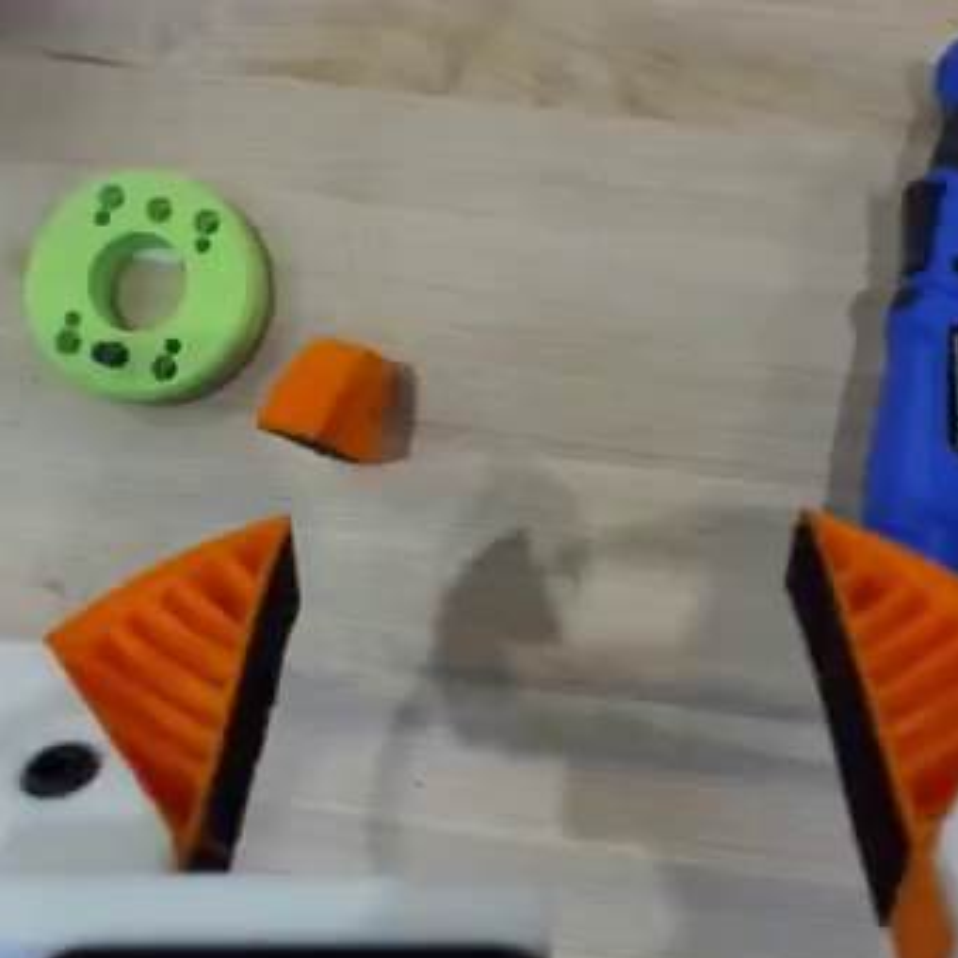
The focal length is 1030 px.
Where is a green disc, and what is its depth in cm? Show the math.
Position in the image: (137, 213)
Edge pixels: (24, 286), (269, 286)
Span in pixels = 269 − 24 = 245 px
Actual span ≈ 9.2 cm
Depth = focal length × actual span ÷ span in pixels = 1030 × 9.2 ÷ 245 = 38.7 cm
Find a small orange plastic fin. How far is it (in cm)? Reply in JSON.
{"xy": [326, 408], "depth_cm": 32.4}
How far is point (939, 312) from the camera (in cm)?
35.7
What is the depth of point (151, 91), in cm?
41.6
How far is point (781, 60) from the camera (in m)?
0.405
